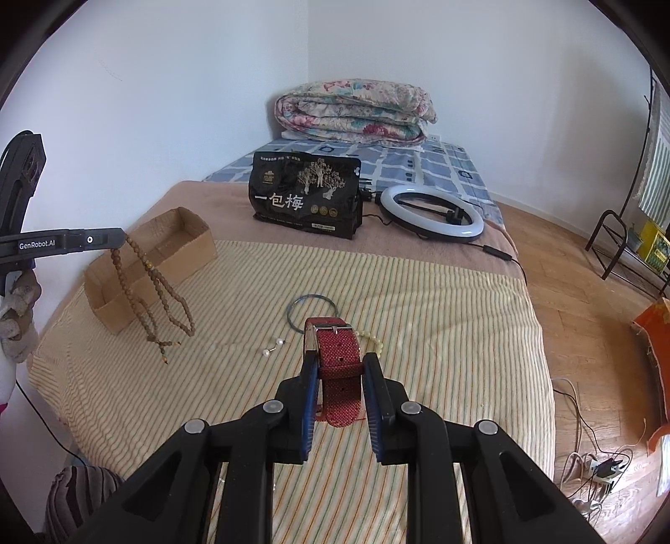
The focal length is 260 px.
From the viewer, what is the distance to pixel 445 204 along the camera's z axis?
60.8 cm

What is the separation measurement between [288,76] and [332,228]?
1216 millimetres

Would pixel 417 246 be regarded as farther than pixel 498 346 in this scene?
Yes

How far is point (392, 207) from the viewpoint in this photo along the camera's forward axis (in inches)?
20.24

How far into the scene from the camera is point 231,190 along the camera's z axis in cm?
64.1

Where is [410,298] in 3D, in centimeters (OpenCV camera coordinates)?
(11.0, 1.1, 37.4)

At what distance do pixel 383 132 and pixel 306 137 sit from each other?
1.218ft

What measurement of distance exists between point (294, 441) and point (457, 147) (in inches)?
63.10

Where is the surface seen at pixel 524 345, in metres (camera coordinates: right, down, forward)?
(0.286, 0.084, 0.312)

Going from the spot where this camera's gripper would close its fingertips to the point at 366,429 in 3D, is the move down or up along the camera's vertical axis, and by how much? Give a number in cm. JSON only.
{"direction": "down", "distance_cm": 11.3}

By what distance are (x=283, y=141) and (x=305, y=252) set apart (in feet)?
3.095

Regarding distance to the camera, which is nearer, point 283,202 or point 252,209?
point 283,202

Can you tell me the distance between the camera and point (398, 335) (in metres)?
0.333

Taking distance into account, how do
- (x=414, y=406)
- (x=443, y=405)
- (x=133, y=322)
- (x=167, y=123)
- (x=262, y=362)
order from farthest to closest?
(x=167, y=123) > (x=133, y=322) > (x=262, y=362) > (x=443, y=405) > (x=414, y=406)

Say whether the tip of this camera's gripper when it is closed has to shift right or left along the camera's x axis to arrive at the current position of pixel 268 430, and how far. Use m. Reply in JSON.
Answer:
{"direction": "left", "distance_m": 0.022}

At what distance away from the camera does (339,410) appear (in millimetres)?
114

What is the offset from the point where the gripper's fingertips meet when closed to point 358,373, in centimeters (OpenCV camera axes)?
(0.9, 0.0, -1.8)

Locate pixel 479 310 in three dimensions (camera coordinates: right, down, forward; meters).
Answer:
(0.223, 0.030, 0.360)

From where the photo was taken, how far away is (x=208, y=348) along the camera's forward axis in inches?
12.18

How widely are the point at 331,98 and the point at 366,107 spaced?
16.0 cm

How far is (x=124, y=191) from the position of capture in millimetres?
493

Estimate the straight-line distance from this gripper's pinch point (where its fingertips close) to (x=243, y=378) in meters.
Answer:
0.206

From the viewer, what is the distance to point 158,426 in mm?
227

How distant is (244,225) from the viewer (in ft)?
1.697

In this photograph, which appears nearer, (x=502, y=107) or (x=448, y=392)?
(x=448, y=392)

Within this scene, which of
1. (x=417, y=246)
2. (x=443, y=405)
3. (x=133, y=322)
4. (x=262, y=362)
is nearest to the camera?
(x=443, y=405)

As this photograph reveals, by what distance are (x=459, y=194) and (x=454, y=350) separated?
58.5 cm
